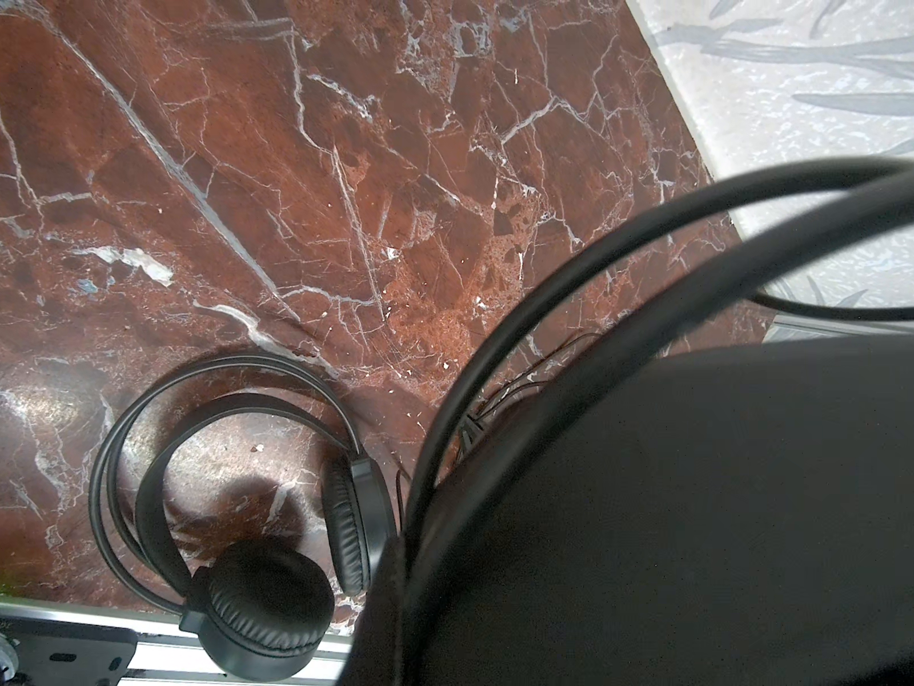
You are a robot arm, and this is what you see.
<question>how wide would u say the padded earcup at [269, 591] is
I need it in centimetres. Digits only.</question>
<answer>9.7</answer>
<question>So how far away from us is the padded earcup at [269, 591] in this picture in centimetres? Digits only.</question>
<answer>29.0</answer>
